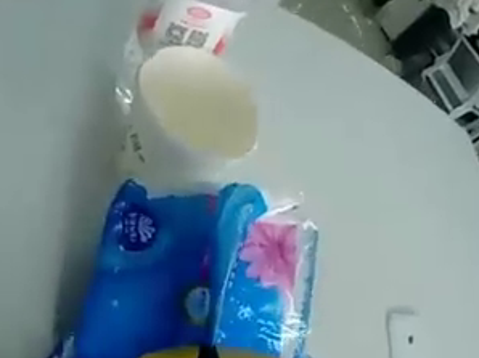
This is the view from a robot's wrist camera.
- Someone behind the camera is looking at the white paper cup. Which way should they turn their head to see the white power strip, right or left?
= right
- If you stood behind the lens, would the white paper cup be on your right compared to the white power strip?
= no
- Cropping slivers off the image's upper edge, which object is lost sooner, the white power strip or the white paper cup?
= the white paper cup
